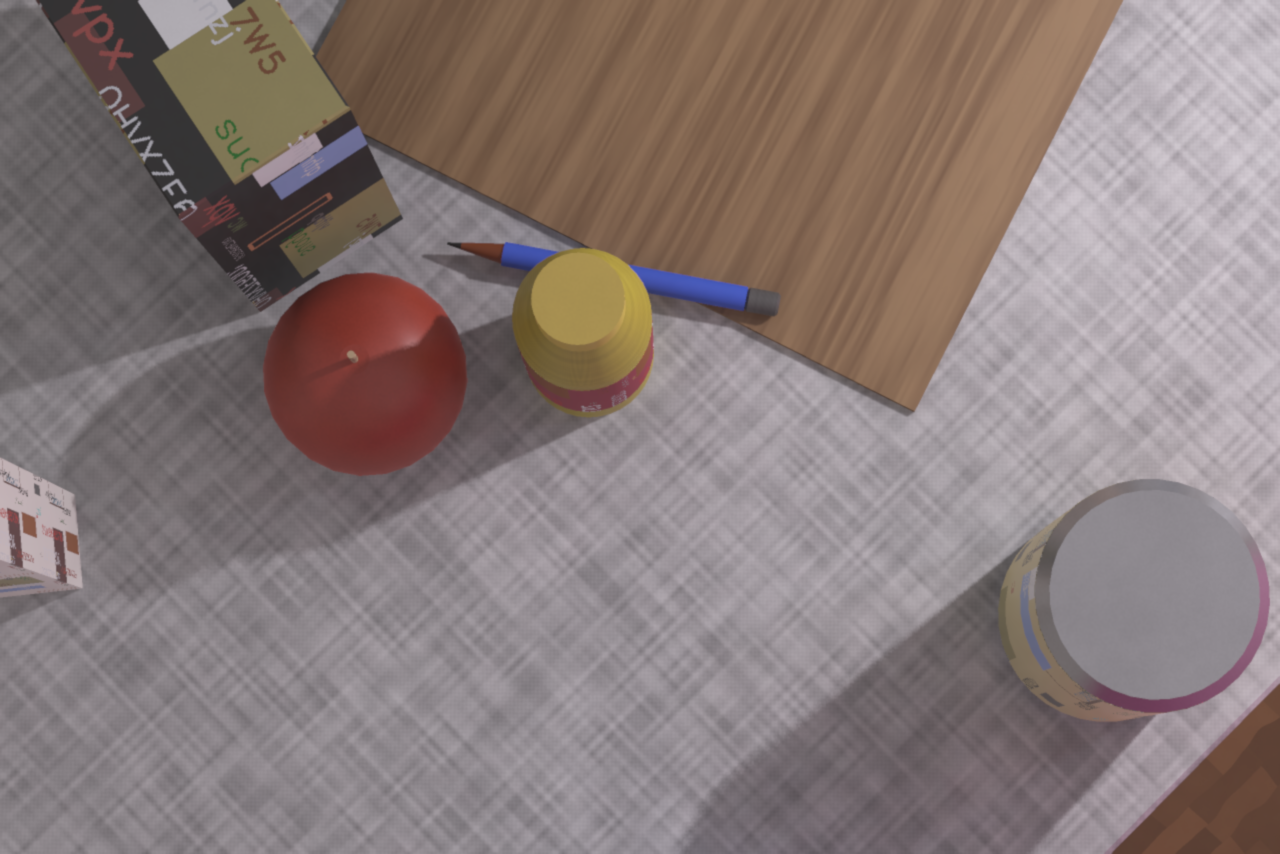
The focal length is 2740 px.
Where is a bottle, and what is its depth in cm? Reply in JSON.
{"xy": [584, 331], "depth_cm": 87.5}
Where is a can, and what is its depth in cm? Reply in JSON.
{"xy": [1135, 603], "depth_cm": 86.0}
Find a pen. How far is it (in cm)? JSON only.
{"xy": [649, 276], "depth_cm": 97.6}
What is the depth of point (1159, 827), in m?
1.710
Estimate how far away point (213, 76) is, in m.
0.832
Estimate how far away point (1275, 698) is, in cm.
171.9
